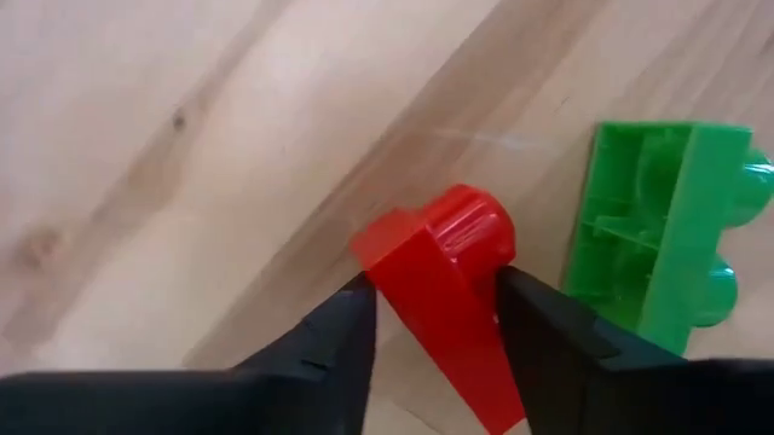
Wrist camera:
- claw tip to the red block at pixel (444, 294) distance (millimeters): 26
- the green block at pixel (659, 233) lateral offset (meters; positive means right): 0.06
